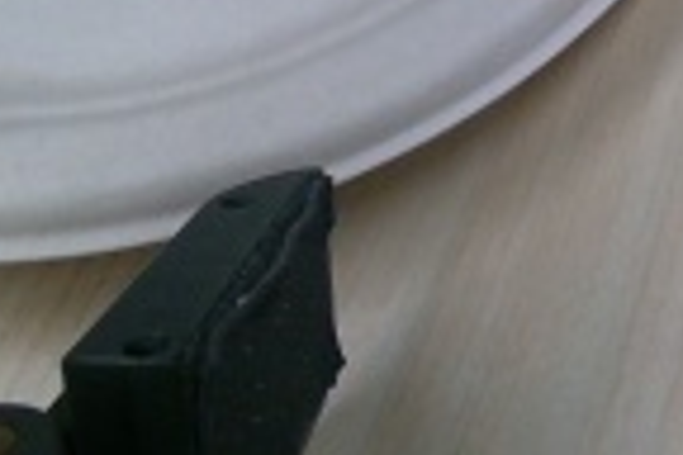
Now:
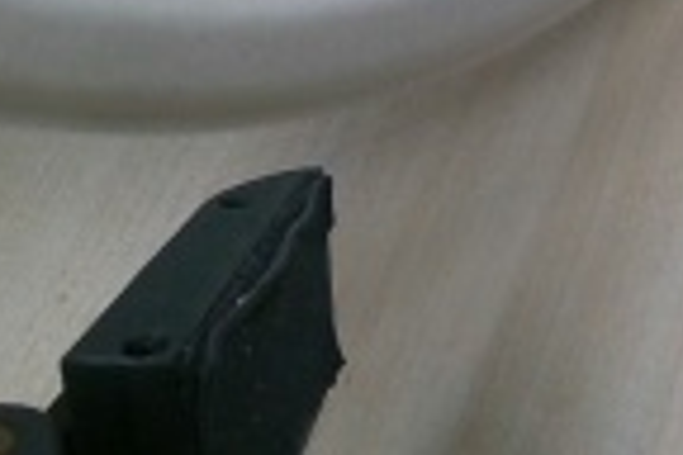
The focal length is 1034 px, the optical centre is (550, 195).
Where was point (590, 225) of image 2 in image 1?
[539, 172]
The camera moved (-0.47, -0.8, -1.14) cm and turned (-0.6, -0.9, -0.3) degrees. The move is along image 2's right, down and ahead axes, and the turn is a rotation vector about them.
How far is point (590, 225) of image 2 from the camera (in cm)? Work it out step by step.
Same point in image 1: (539, 172)
Lens distortion: small
Corrected for the turn = (539, 172) rotated by (0.6, 0.9, 0.3) degrees = (555, 161)
Shift in y = 161 - 225 = -64 px
Pixels from centre = 161 - 195 = -34 px
Depth = (focal length * move down - pixels from centre * move ahead) / shift = (1034 * (-0.8) - (-34) * (-1.14)) / (-64) = (-827.2 - 38.76) / (-64) = -865.96 / (-64) = 13.5 cm
